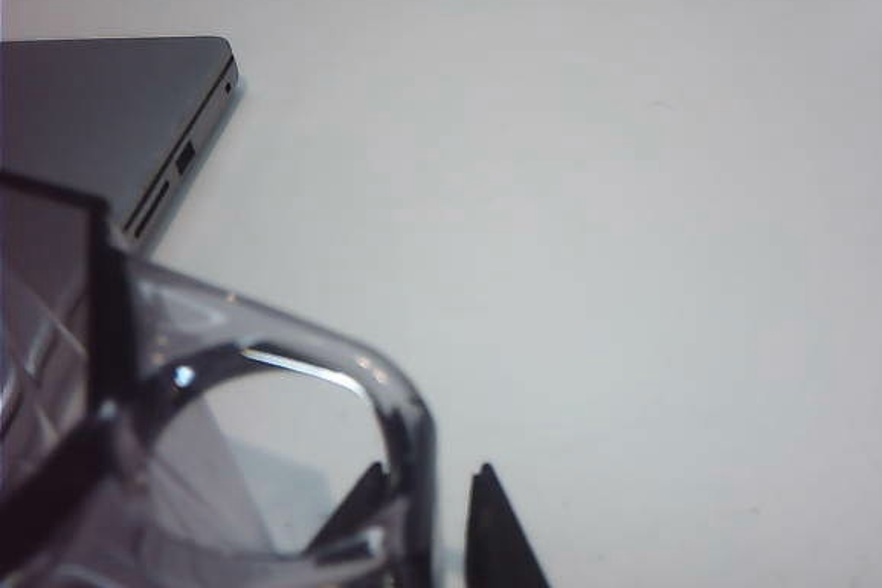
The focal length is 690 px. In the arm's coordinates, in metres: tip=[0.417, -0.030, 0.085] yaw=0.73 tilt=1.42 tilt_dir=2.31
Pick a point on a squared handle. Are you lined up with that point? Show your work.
Squared handle: pixel (399, 420)
Going straight down, the gripper lands: below the picture
Error right in the picture: about -0.019 m
Error up in the picture: about 0.051 m
Picture right, in the arm's axes = (cos(yaw), sin(yaw)) = (cos(0.73), sin(0.73)) = (0.745, 0.667)
Picture up, in the arm's axes = (-sin(yaw), cos(yaw)) = (-0.667, 0.745)
Move = error right * picture right + error up * picture up = -0.019 * (0.745, 0.667) + 0.051 * (-0.667, 0.745) = (-0.048, 0.025) m
New position = tip + move = (0.417, -0.030) + (-0.048, 0.025) = (0.369, -0.005) m
Length of the move = sqrt((-0.048)^2 + 0.025^2) = 0.054 m
Lined up (within 0.02 m)? 0.054 >= 0.02, so no
